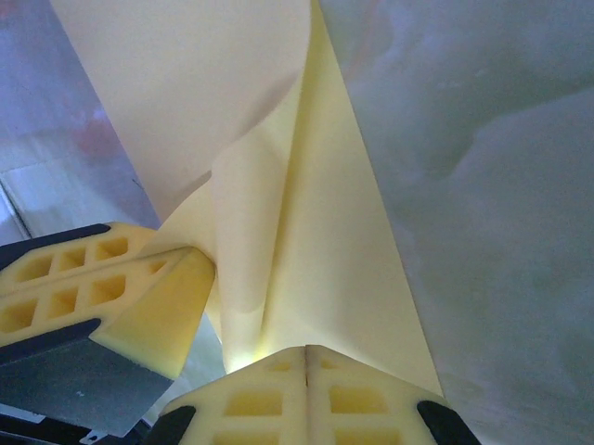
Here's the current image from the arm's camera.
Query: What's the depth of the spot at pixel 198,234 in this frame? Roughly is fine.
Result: 5 inches
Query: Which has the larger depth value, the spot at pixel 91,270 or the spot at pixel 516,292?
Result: the spot at pixel 91,270
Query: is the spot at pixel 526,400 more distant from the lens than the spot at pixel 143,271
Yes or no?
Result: no
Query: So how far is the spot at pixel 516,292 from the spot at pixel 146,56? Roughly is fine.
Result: 5 inches
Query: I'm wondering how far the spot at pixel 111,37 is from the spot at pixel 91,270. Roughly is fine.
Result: 3 inches
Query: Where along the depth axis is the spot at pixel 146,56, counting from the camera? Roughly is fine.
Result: 4 inches
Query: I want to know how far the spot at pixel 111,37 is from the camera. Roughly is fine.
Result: 5 inches
